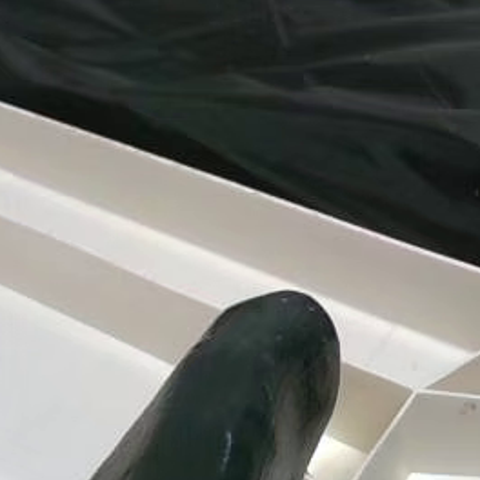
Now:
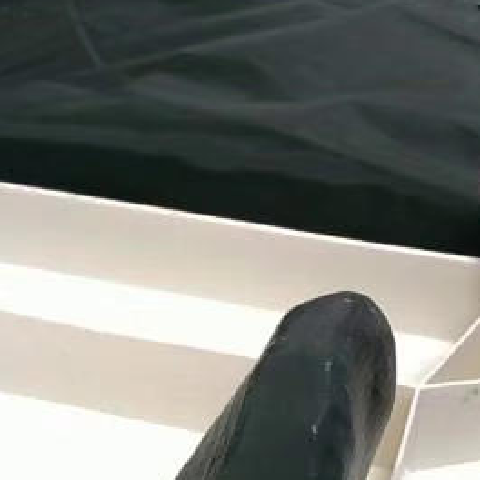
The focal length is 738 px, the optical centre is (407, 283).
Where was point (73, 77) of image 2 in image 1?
[264, 62]
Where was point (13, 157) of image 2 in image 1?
[204, 126]
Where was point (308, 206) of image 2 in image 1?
[456, 203]
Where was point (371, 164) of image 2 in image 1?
out of view
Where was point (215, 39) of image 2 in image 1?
[395, 39]
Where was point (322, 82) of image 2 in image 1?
out of view
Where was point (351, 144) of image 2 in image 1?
out of view
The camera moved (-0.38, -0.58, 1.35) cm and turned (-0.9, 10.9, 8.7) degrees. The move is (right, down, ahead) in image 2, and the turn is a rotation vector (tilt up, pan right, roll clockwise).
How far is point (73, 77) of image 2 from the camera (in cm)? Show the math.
Same point in image 1: (264, 62)
Lens distortion: too large to triangulate
Estimated depth ≈ 34.1 cm
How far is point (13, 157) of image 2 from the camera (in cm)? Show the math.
Same point in image 1: (204, 126)
Lens distortion: too large to triangulate
Estimated depth ≈ 27.8 cm
